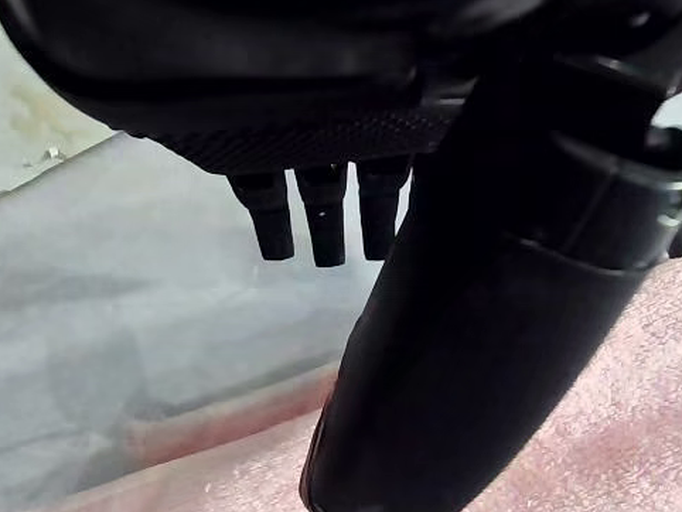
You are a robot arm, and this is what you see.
Between the spot at column 242, row 495 and the spot at column 92, row 78, the nearer to the camera turns out to be the spot at column 92, row 78.
Measured from the camera, the spot at column 198, row 487 is 0.16 m away.
Taking the spot at column 364, row 142 as the reference, the spot at column 58, row 405 is farther away by 0.19 m.
The spot at column 613, row 461 lies at roughly 0.15 m from the camera.
The spot at column 85, row 463 lies at roughly 0.24 m from the camera.
